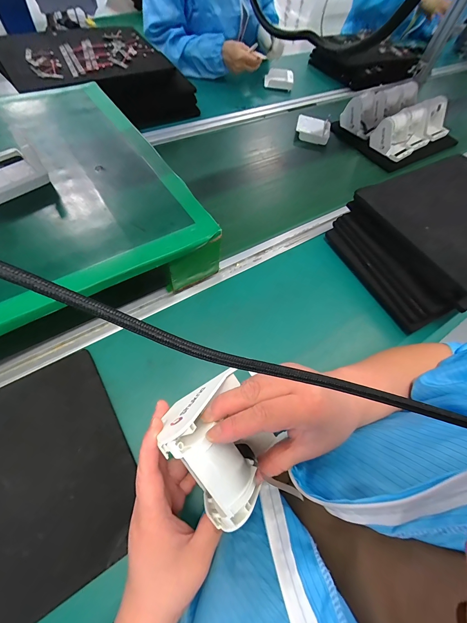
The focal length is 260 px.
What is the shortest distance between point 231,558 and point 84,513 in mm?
189

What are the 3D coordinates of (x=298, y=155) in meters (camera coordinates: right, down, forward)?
(0.178, -0.426, 0.719)

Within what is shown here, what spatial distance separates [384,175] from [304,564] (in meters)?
0.832

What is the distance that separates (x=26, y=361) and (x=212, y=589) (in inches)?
14.56

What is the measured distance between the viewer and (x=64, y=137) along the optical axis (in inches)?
18.23

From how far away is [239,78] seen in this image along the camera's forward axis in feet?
2.829

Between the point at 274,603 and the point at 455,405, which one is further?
the point at 455,405

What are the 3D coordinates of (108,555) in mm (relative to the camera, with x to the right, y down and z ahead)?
(-135, 264, 285)

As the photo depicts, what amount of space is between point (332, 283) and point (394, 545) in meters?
0.419

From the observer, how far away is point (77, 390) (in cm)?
35.8

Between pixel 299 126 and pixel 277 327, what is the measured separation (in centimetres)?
61.7

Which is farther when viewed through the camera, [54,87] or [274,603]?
[54,87]

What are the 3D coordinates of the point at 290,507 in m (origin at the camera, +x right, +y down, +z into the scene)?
(0.047, 0.159, 0.214)

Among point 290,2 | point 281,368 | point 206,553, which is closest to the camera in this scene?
point 281,368

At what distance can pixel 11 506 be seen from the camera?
11.58 inches

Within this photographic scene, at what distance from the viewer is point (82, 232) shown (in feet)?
1.289

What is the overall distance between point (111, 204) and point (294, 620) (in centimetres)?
48.6

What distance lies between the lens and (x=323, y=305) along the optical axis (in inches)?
20.19

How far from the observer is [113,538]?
293 millimetres

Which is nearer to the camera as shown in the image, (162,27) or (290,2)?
(162,27)

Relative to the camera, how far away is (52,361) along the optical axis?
14.93 inches

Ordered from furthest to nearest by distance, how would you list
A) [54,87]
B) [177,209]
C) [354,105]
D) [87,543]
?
[354,105], [54,87], [177,209], [87,543]

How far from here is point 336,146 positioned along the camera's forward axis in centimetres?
76.8
